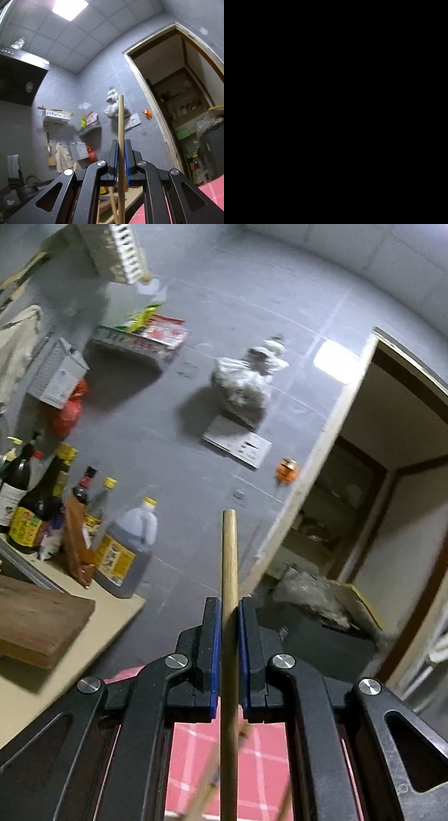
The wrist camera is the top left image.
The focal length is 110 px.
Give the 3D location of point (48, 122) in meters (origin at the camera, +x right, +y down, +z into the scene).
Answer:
(-0.578, 0.089, 0.832)

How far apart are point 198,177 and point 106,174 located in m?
1.78

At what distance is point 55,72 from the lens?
1174 mm

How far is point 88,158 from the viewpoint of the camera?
947mm

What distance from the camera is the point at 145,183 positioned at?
0.198 feet

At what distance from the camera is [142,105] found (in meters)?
0.80

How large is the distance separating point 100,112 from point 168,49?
145.1 centimetres

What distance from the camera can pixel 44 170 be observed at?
587 mm

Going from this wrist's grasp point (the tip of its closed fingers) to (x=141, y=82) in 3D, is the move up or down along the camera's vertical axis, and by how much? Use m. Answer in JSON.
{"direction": "up", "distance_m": 0.293}

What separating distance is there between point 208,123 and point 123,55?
1.19 m

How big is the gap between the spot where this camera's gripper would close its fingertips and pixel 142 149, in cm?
68.4

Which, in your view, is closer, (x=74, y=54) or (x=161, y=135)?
(x=161, y=135)

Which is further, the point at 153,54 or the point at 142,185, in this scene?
the point at 153,54

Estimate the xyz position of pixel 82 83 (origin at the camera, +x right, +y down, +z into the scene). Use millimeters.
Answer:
(-407, -394, 1376)

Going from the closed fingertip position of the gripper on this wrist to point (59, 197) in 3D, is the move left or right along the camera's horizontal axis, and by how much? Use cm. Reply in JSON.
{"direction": "left", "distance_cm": 4.2}

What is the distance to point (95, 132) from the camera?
105.6 centimetres

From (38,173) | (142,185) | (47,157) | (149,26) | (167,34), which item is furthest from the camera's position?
(149,26)

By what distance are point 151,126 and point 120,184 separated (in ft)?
2.29

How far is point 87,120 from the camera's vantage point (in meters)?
1.04

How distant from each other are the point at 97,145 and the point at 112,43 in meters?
1.24

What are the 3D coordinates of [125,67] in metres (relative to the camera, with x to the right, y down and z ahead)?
(0.126, -0.442, 0.975)

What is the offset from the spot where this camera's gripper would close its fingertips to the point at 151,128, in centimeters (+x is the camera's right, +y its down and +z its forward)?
(27.4, 8.0, 59.9)

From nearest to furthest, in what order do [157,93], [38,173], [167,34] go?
1. [38,173]
2. [167,34]
3. [157,93]

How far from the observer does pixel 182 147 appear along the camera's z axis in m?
1.48

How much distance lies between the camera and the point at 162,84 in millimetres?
1962

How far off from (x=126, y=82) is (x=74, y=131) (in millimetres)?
699

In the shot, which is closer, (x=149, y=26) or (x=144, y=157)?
(x=144, y=157)
